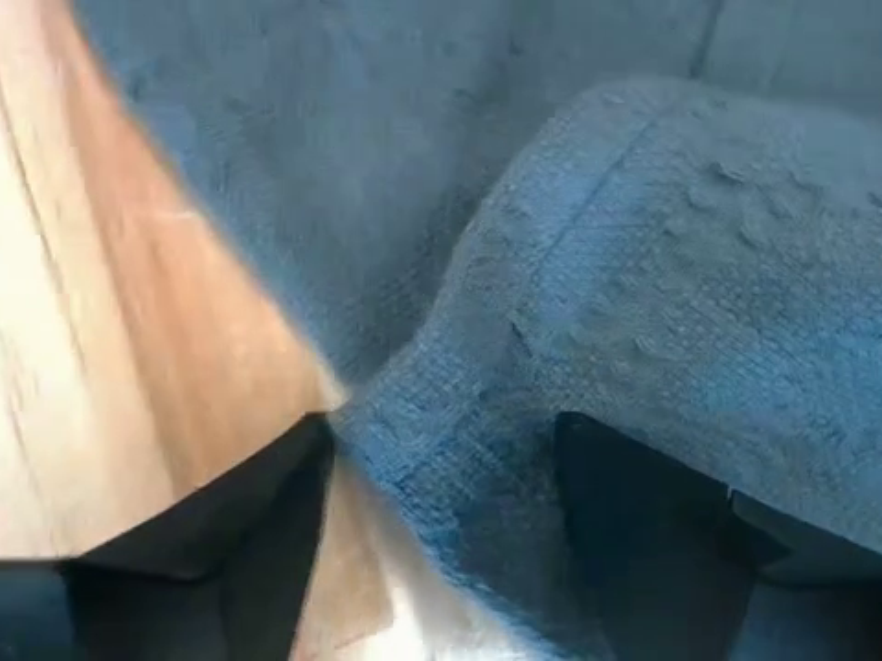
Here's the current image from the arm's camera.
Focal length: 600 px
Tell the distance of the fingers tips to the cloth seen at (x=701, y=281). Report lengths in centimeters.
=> Estimated at 5.1 cm.
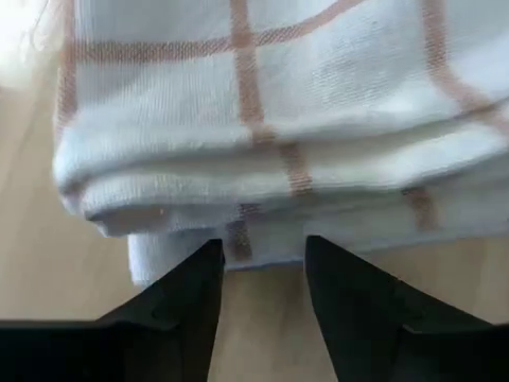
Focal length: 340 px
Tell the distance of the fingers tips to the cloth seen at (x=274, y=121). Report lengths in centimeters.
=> Estimated at 4.1 cm.
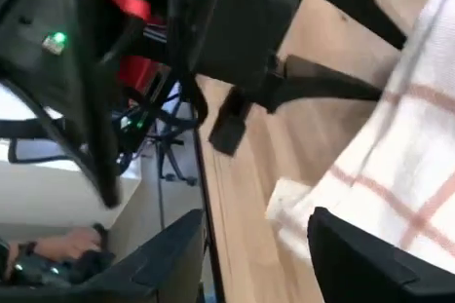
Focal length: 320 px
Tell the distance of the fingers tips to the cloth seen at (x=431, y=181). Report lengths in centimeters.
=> Estimated at 12.1 cm.
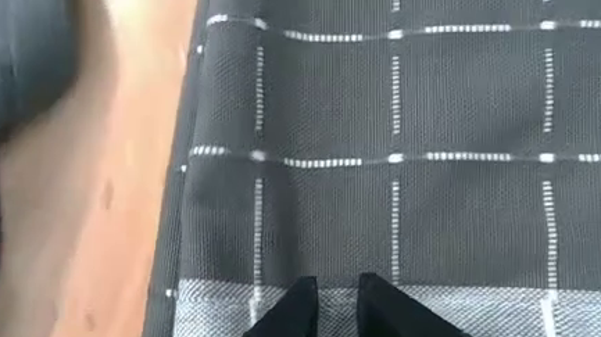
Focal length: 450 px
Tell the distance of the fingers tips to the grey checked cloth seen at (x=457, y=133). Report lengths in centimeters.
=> Estimated at 4.8 cm.
